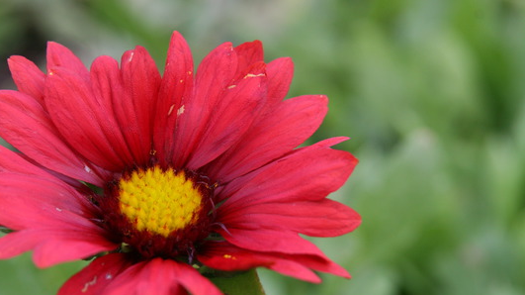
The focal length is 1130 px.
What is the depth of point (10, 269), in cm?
28.8
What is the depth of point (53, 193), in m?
0.204
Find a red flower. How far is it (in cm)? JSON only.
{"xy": [155, 181], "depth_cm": 22.5}
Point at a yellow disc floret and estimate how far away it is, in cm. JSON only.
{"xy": [159, 200], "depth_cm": 22.1}
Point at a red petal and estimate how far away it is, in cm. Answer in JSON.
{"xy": [295, 217], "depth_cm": 19.9}
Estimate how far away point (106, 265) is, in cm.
19.5
